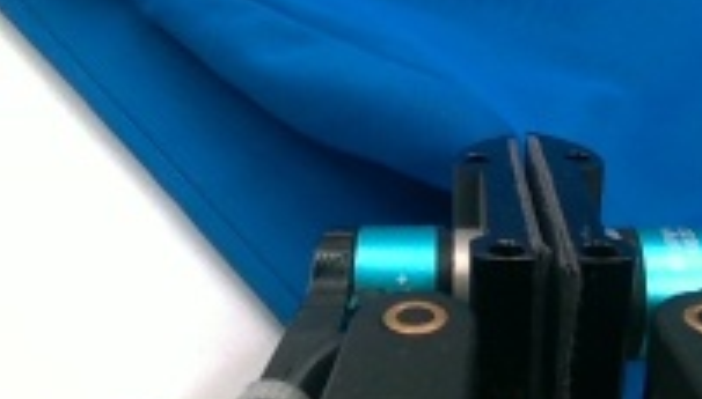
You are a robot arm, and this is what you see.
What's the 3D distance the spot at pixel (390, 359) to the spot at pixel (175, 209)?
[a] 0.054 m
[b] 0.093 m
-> b
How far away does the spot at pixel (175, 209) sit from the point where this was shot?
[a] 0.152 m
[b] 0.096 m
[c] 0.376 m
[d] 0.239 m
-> a
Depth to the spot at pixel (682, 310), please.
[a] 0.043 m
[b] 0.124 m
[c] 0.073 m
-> c
